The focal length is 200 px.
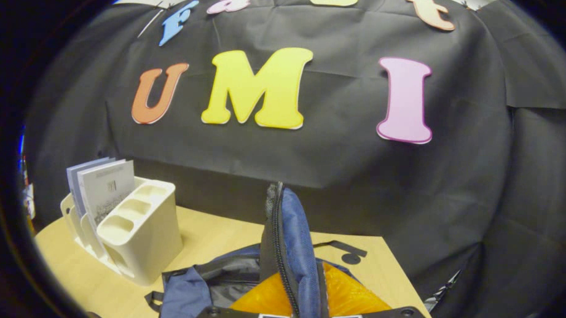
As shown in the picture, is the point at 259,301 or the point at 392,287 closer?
the point at 259,301

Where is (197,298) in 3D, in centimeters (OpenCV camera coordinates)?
(-16.4, 26.3, 24.8)

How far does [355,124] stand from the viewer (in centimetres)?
50.7

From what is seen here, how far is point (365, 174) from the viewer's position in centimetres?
51.3

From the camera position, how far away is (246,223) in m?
0.61

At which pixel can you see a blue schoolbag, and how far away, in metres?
(188, 293), 0.253 metres

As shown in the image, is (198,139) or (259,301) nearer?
(259,301)

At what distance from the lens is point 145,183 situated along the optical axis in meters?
0.43

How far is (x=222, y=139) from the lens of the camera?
2.032 feet

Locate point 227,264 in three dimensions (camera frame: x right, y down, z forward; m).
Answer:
(-0.115, 0.222, 0.329)

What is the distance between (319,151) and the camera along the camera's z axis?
54.0cm

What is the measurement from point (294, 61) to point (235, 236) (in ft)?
2.00

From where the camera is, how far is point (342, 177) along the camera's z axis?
52.8 cm

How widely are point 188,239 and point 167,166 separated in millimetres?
340

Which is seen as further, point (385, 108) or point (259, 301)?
point (385, 108)

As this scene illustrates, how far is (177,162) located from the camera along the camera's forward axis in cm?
66.0

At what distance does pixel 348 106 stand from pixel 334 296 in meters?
0.52

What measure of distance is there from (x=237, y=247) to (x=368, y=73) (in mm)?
652
